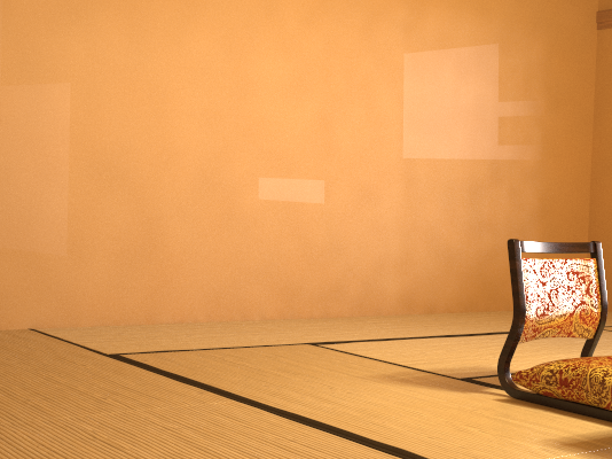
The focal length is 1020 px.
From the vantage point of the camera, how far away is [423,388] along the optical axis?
3609 millimetres

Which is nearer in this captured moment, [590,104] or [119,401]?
[119,401]

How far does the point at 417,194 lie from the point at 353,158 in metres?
0.53

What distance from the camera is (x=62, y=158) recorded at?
4770mm

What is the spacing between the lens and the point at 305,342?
467cm

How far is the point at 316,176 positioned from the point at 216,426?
2896 mm

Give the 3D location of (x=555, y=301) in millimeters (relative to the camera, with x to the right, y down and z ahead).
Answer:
(894, 257, 3623)

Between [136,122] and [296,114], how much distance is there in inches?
37.5

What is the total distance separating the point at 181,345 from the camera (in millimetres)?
4405

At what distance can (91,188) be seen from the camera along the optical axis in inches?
191

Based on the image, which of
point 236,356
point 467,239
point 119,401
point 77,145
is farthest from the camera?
point 467,239

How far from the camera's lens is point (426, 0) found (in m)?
6.04

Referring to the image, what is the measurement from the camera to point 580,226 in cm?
696

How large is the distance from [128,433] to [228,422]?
312 mm

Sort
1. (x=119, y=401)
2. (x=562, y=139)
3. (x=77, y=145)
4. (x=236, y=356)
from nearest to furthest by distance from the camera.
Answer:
(x=119, y=401) < (x=236, y=356) < (x=77, y=145) < (x=562, y=139)

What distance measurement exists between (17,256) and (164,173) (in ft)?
2.72

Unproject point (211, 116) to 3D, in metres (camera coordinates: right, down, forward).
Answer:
(-0.48, -0.58, 5.22)

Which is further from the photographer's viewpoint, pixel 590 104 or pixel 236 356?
pixel 590 104

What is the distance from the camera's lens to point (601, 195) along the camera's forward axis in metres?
6.92

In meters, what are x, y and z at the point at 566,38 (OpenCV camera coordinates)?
(1.77, -1.29, 6.79)

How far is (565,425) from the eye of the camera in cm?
308

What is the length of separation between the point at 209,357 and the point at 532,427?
1515mm

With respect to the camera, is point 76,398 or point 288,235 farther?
point 288,235
